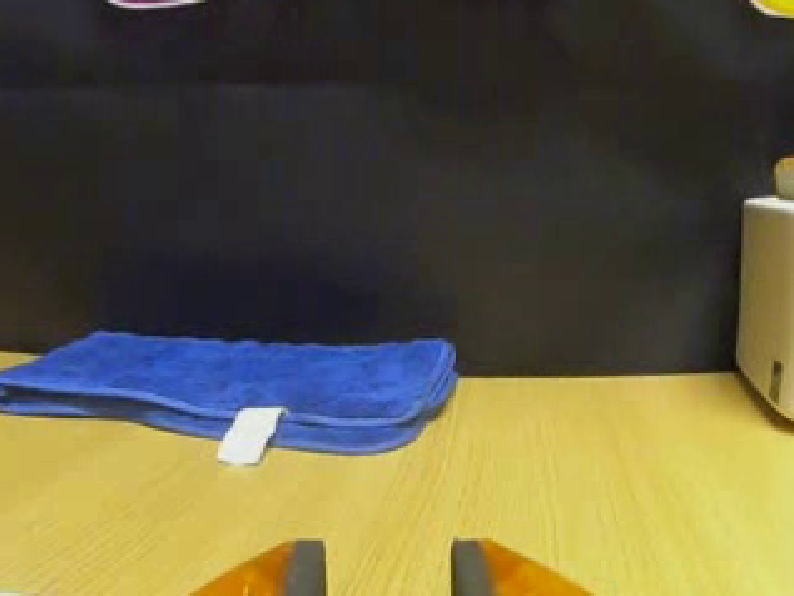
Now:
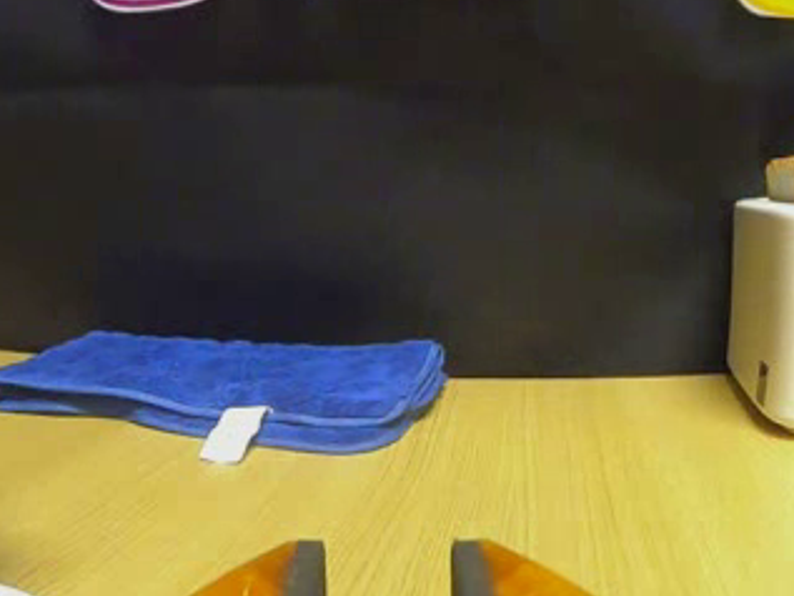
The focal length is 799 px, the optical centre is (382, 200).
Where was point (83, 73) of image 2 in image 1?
[91, 70]
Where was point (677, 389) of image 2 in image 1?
[688, 387]
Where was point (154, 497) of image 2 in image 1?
[165, 499]
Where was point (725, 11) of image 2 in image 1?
[735, 10]
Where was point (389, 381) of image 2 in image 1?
[403, 381]
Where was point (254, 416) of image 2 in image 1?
[270, 418]
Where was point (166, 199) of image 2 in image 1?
[174, 197]
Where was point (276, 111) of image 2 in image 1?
[286, 109]
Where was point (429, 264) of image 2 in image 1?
[439, 262]
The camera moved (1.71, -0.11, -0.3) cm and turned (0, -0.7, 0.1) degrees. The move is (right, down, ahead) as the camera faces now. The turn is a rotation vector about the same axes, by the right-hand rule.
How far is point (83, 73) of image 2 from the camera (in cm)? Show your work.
Same point in image 1: (91, 70)
Lens distortion: too large to triangulate
Depth ≈ 65.1 cm
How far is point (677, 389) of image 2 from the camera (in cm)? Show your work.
Same point in image 1: (688, 387)
Lens distortion: too large to triangulate
Depth ≈ 62.6 cm
